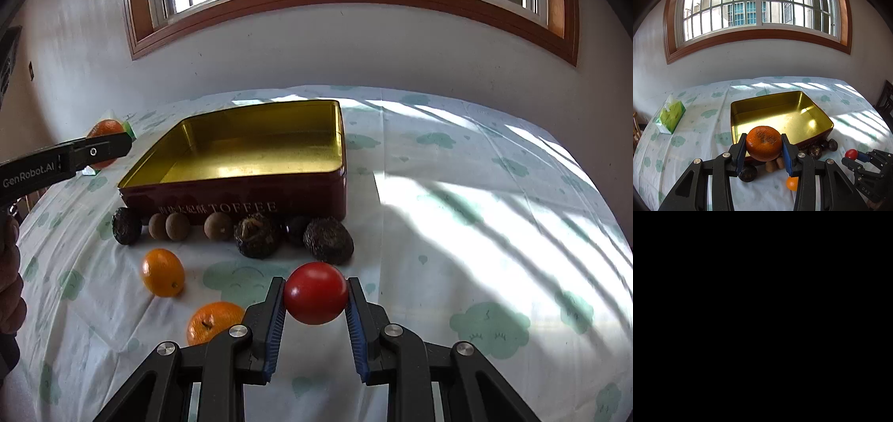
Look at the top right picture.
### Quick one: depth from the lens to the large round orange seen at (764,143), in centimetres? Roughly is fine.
9 cm.

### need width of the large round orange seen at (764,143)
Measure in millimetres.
37 mm.

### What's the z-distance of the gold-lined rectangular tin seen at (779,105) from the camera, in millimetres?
338 mm.

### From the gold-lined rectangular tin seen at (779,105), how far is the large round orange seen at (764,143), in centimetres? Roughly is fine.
25 cm.

